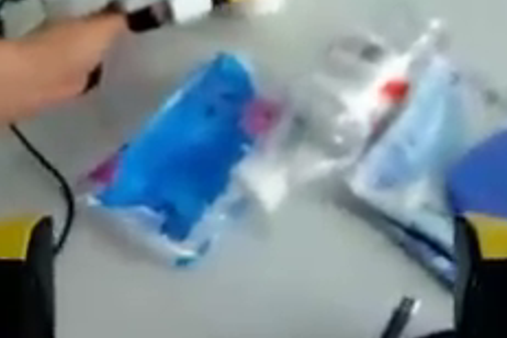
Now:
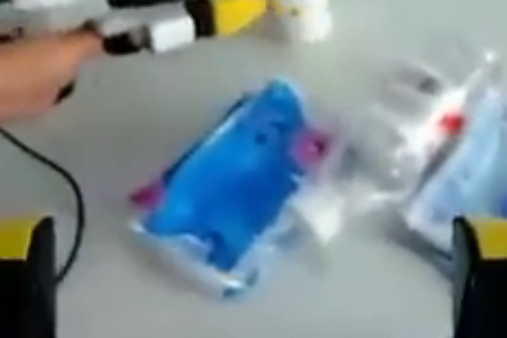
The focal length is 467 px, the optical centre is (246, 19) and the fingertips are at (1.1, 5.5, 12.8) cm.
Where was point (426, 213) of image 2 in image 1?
[371, 179]
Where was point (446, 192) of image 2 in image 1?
[392, 158]
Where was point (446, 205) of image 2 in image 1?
[392, 171]
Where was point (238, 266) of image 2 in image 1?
[190, 236]
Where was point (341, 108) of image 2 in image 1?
[289, 78]
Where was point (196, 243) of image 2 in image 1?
[150, 214]
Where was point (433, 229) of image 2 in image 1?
[379, 195]
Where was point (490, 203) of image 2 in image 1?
[437, 169]
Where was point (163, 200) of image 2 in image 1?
[117, 174]
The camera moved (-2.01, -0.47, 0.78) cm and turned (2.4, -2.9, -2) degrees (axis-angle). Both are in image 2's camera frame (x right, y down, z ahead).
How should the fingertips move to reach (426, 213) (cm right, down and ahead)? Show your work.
Same point in image 1: (371, 179)
Lens distortion: too large to triangulate
Estimated depth: about 22.2 cm
Right of the camera: about 9.7 cm
Down from the camera: about 10.4 cm
Offset = (right, down, depth) - fingertips = (9.7, 10.4, 22.2) - (1.1, 5.5, 12.8) = (8.6, 4.9, 9.4) cm
Between the fingers? no
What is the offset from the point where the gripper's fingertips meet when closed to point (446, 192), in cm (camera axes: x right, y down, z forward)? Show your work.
Same point in image 1: (392, 158)
Lens distortion: too large to triangulate
Estimated depth: about 22.6 cm
Right of the camera: about 10.9 cm
Down from the camera: about 9.4 cm
Offset = (right, down, depth) - fingertips = (10.9, 9.4, 22.6) - (1.1, 5.5, 12.8) = (9.8, 3.9, 9.8) cm
Between the fingers? no
